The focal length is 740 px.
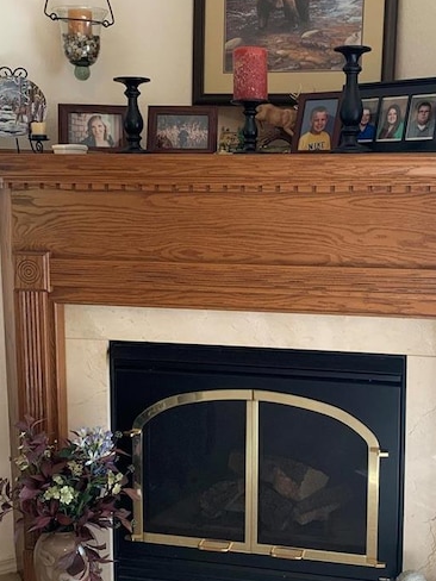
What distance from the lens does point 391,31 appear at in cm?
232

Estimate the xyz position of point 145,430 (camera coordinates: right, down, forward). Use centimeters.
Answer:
(-22, 44, 235)

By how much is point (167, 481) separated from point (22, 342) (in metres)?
0.63

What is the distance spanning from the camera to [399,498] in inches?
83.8

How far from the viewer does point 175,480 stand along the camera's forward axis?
2356 millimetres

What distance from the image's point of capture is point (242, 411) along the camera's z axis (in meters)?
2.26

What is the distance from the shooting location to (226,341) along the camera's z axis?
2218 mm

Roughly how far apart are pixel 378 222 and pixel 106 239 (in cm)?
80

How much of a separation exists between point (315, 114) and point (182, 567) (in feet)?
4.76

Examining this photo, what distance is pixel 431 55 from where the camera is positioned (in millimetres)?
2253

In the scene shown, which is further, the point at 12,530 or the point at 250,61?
the point at 12,530

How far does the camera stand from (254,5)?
248 centimetres

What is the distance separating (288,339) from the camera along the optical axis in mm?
2157

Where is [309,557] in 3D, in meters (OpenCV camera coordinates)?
(0.28, 0.81, 2.23)

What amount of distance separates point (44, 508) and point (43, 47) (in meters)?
1.40

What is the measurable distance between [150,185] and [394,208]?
0.69 metres

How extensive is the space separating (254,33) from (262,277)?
3.01ft

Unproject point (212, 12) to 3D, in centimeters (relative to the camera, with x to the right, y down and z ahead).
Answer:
(-2, -94, 251)

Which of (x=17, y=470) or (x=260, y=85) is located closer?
(x=260, y=85)

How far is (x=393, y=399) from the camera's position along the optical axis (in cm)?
209

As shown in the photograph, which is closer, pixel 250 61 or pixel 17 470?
pixel 250 61
